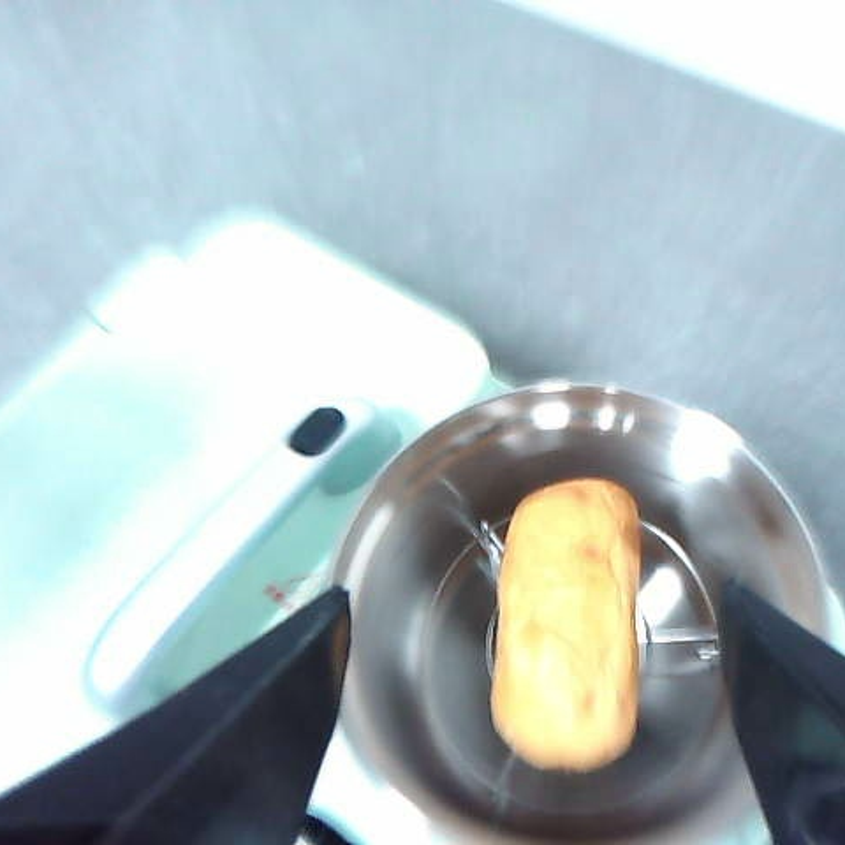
lens-to-orange-brown potato at 567,620 distance - 0.243m
the orange-brown potato at 567,620 left/right of gripper - right
